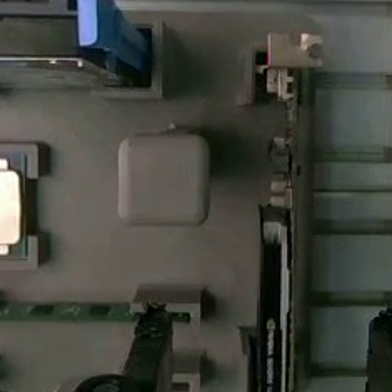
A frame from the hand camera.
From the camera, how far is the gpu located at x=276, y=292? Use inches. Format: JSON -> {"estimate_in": 11.1}
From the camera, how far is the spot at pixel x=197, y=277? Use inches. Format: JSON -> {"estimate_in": 14.3}
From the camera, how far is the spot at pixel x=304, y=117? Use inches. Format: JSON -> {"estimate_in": 13.7}
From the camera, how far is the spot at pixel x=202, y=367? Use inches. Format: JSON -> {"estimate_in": 14.4}
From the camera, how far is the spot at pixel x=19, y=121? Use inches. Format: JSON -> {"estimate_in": 13.9}
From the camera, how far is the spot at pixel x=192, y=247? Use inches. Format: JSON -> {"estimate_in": 14.2}
